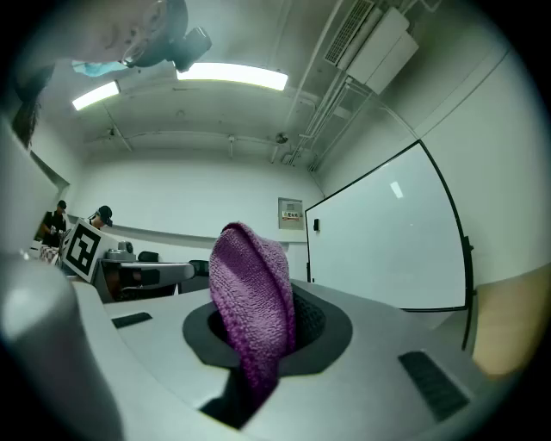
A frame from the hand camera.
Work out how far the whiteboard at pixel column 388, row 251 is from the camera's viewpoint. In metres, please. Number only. 0.60
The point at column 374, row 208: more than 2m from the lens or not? No
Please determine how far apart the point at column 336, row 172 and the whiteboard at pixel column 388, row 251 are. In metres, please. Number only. 1.79
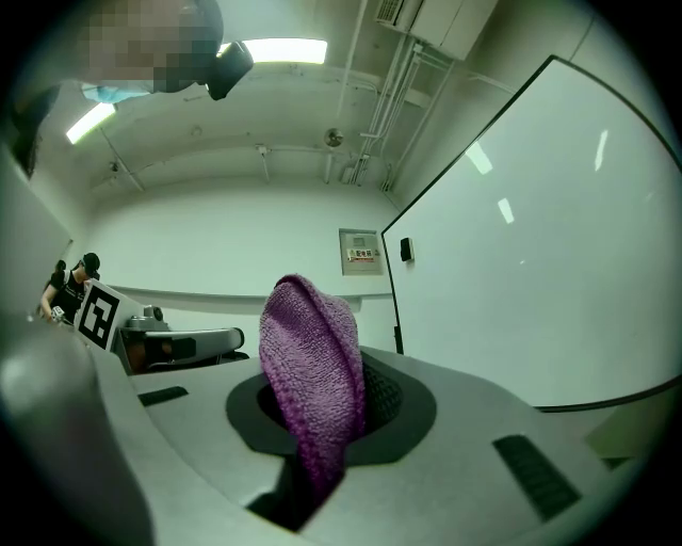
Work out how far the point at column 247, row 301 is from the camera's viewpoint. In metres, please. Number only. 1.47
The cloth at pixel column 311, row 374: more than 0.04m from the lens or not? Yes
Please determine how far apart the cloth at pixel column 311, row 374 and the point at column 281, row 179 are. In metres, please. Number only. 2.35
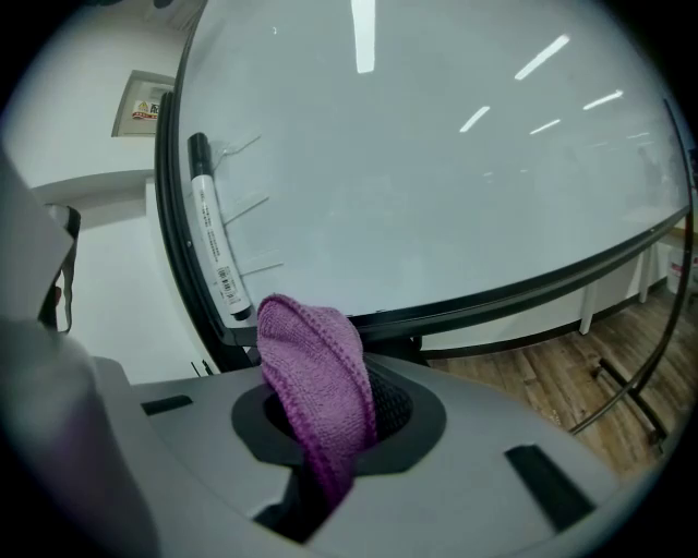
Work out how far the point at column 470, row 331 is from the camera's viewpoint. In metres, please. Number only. 0.79
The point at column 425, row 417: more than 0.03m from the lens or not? Yes
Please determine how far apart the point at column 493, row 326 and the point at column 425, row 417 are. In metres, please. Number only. 1.10
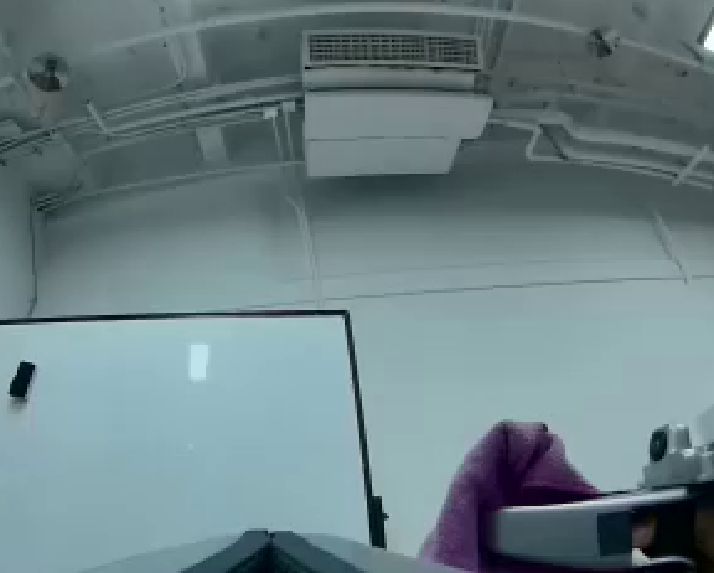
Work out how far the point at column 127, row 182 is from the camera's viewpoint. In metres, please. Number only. 2.15
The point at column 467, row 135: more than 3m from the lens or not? No
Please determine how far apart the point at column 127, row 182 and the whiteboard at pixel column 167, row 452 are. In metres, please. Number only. 2.01
